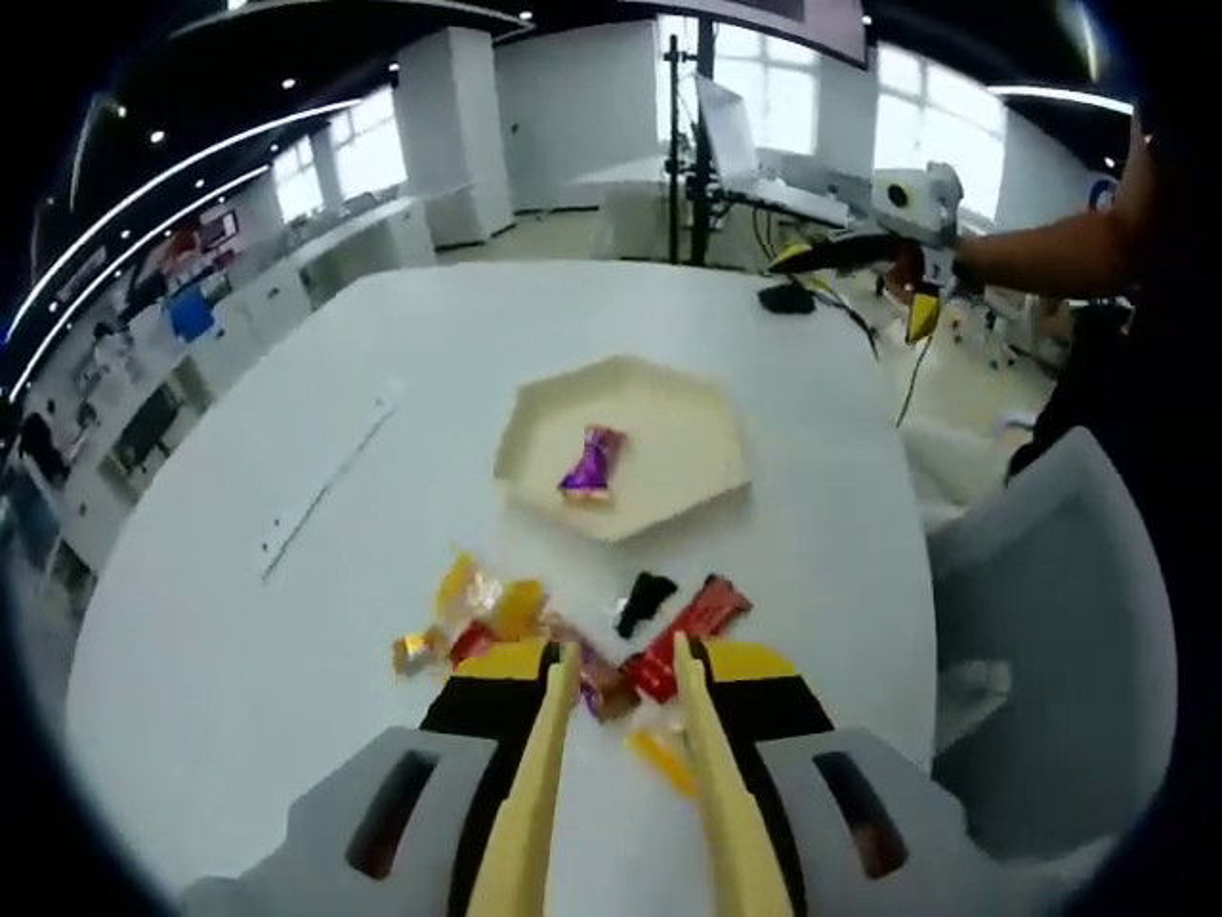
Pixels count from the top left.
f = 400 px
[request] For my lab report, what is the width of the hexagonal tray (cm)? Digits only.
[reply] 20.6
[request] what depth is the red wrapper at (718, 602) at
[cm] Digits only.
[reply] 24.6
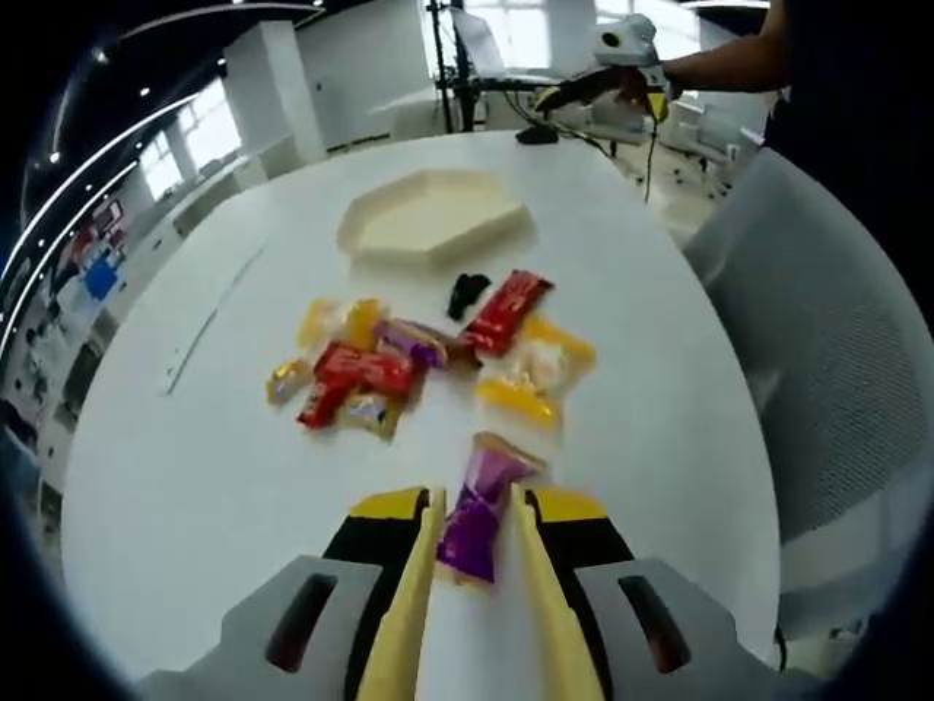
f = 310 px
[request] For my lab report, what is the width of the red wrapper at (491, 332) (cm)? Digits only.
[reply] 3.0
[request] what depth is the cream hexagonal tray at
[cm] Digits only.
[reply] 33.3
